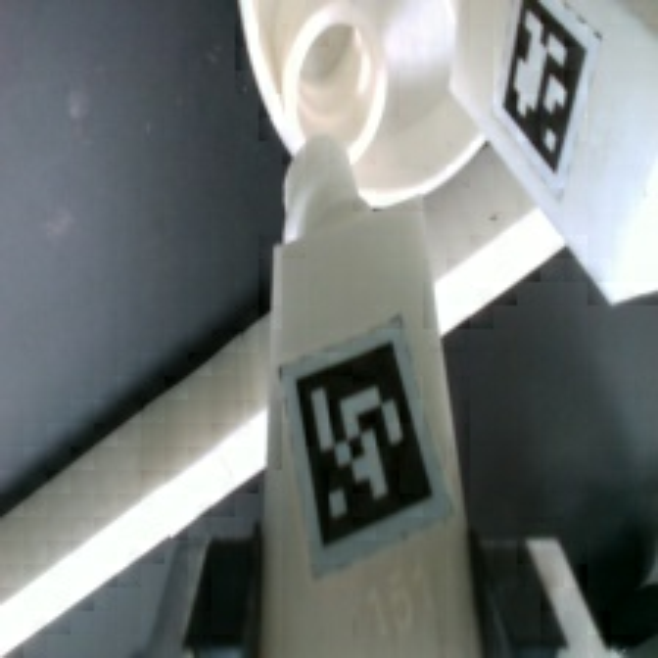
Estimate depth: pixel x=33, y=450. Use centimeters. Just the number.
22
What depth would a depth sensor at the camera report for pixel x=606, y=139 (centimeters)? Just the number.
11
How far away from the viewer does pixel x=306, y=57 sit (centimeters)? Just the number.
16
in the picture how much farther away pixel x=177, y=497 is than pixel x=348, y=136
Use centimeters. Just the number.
5
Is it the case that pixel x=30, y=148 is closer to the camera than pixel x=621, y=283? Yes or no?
No.
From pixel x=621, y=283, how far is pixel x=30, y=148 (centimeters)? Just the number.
18
